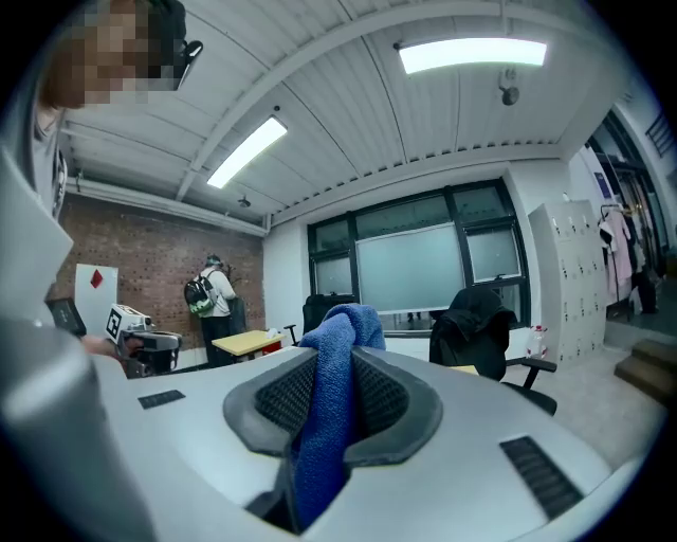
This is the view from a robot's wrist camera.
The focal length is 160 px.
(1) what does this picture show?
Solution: a gripper pinching a piece of blue fabric above a white table, with two people in the room around it.
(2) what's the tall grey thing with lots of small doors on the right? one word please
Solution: lockers
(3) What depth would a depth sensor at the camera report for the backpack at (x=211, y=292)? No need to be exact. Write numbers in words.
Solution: Six feet
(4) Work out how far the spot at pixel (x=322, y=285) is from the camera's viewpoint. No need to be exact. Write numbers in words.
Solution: Ten feet
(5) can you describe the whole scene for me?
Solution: a dark gripper is holding a blue cloth over a white table in a room with a brick wall, big dark-framed windows and bright ceiling lights. a person with a blurred face is close by on the left, and someone else wearing a backpack stands near a yellow table in the back. there are black office chairs, grey lockers and some clothes hanging on the right.
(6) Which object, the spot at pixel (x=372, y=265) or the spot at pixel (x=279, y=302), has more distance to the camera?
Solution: The spot at pixel (x=279, y=302)
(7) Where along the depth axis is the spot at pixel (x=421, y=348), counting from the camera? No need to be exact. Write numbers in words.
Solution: Six feet
